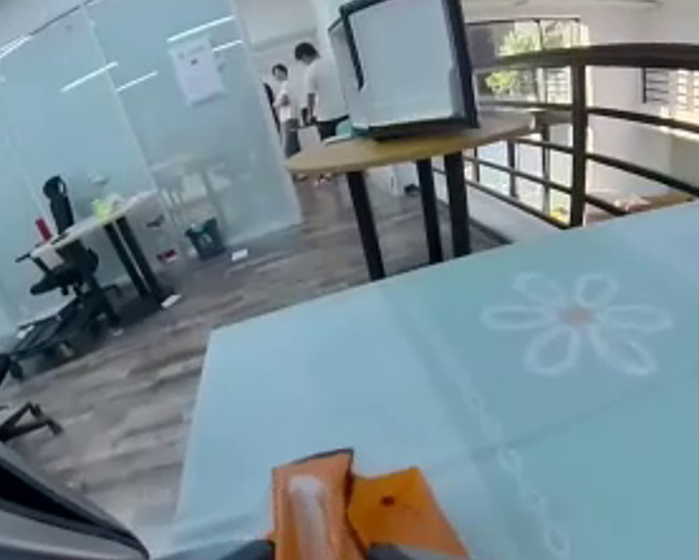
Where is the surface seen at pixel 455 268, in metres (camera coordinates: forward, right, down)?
(0.413, 0.115, -0.014)

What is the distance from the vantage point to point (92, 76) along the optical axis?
2.588 m

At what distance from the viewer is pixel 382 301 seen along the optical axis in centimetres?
38.8

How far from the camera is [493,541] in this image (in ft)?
0.513

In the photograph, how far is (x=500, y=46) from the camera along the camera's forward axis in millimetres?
5089

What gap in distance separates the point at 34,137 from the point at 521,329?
3.764m

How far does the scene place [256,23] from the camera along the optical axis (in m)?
3.624

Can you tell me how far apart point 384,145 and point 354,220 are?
1.835 metres

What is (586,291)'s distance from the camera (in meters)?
0.325

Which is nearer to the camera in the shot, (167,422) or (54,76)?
(167,422)

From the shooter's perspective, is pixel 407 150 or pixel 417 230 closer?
pixel 407 150

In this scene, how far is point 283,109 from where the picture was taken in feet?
13.282

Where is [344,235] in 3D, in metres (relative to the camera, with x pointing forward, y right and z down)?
(2.902, -0.037, -0.334)

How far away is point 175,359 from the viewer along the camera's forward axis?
1.907m

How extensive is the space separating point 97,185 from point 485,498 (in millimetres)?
3166

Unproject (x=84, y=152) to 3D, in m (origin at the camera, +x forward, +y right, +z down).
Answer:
(2.765, -2.140, -1.142)

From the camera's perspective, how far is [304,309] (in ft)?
1.359

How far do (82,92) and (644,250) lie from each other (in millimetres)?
3621

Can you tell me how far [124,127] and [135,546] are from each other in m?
3.486

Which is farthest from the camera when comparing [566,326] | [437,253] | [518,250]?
[437,253]

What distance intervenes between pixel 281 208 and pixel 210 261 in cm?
77.7

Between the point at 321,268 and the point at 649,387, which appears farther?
the point at 321,268

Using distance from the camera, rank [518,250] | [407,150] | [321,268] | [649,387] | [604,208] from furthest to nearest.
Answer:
[321,268]
[604,208]
[407,150]
[518,250]
[649,387]
